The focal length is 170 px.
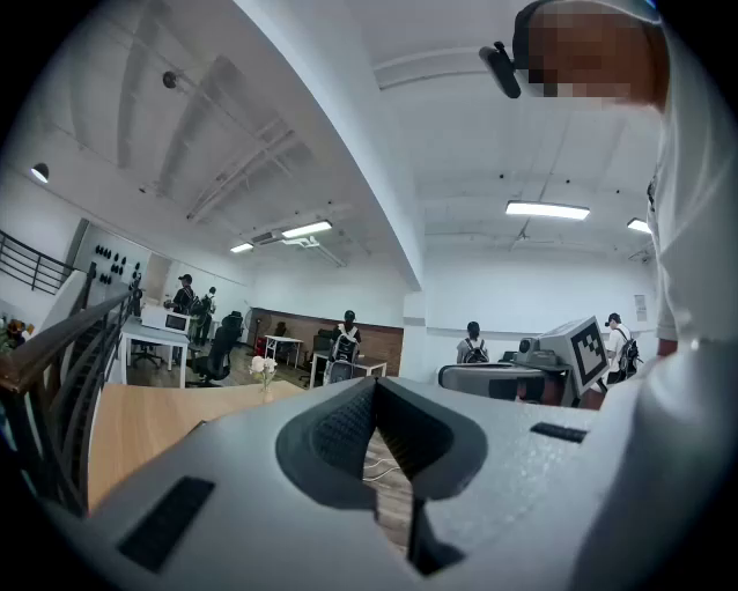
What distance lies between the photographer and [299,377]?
3330 mm

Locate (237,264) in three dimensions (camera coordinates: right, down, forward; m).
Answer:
(-4.571, -1.077, 5.209)

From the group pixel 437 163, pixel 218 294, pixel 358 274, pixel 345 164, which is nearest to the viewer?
pixel 345 164

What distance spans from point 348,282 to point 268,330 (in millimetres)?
2905

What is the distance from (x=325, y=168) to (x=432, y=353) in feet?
10.35

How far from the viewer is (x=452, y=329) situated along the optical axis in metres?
2.95

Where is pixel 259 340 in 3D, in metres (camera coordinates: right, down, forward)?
(-3.145, 1.308, 4.488)

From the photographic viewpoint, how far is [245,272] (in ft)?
18.03

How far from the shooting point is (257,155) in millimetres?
1909

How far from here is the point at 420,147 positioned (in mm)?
1696

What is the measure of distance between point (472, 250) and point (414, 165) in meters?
1.97

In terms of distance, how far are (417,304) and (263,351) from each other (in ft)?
13.90

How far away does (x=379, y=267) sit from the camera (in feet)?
12.83

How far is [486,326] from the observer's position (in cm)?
273.2

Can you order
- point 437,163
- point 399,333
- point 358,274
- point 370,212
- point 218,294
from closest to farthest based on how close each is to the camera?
1. point 370,212
2. point 437,163
3. point 399,333
4. point 358,274
5. point 218,294

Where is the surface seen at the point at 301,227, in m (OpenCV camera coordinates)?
(-1.209, -1.219, 2.885)

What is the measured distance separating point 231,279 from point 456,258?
21.859 feet

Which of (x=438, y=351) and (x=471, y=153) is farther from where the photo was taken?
(x=438, y=351)

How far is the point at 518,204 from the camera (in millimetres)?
1510

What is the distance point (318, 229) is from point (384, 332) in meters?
2.37

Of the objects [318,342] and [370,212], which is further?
[318,342]

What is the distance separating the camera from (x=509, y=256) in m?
2.76

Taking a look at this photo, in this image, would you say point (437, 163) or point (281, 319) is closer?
point (437, 163)
